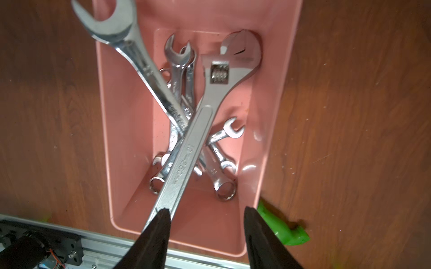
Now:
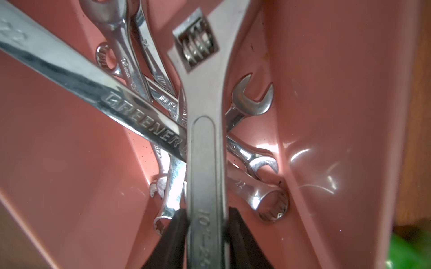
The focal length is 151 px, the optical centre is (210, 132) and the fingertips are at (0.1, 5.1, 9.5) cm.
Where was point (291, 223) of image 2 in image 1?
[233, 204]
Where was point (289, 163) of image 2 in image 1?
[241, 170]
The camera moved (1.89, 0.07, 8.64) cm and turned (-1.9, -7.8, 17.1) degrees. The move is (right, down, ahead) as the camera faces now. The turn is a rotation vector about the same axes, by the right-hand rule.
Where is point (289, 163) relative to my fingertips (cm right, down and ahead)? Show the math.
In image 1: (241, 170)
Lens distortion: small, but non-square pixels can throw off triangulation
Depth ≈ 12.2 cm
Right of the camera ≈ 6.4 cm
Down from the camera ≈ 2.3 cm
Offset = (right, down, depth) − fingertips = (6.4, 2.3, 12.2) − (0.1, 5.1, 9.5) = (6.3, -2.8, 2.7) cm
Would closing now pinch that exact spot? no
